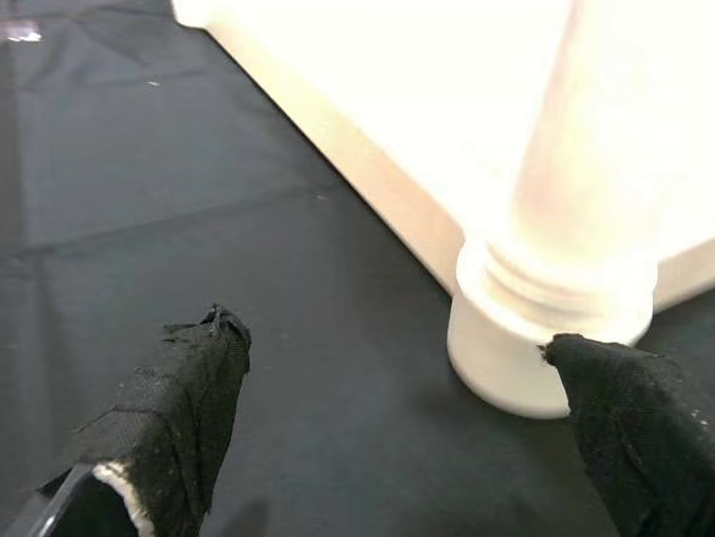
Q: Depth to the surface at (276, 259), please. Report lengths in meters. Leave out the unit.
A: 0.227
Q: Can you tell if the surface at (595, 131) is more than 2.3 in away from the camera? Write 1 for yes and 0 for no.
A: 1
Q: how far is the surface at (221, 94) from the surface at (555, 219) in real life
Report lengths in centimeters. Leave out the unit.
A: 30.3
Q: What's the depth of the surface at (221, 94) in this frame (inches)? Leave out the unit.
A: 14.1
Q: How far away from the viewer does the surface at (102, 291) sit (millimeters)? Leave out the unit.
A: 208
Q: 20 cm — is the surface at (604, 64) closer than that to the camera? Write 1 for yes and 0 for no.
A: 1
